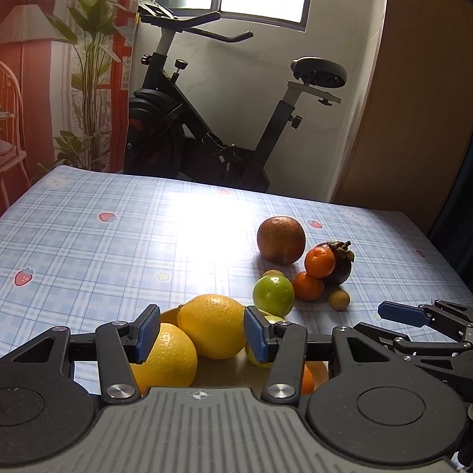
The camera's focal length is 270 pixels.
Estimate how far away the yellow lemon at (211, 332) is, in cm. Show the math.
Real size ≈ 5.4 cm
Edge pixels: (210, 294), (212, 358)
Size in the image = √((212 - 210)² + (358 - 294)²) = 64 px
Distance from the camera = focal length × real size / size in the image = 270 × 5.4 / 64 = 22.8 cm
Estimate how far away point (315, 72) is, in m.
0.69
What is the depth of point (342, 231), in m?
0.45
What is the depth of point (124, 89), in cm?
93.3
